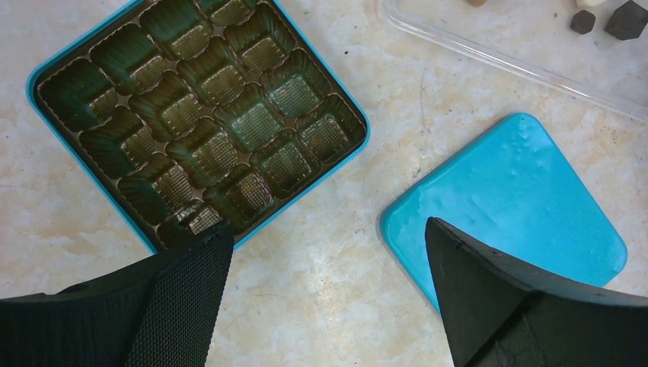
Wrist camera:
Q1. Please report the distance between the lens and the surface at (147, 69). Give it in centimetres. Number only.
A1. 27.5

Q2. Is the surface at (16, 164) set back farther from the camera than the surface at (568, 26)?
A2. no

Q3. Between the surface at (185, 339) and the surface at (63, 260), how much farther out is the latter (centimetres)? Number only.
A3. 17.9

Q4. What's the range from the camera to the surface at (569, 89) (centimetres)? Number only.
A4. 32.1

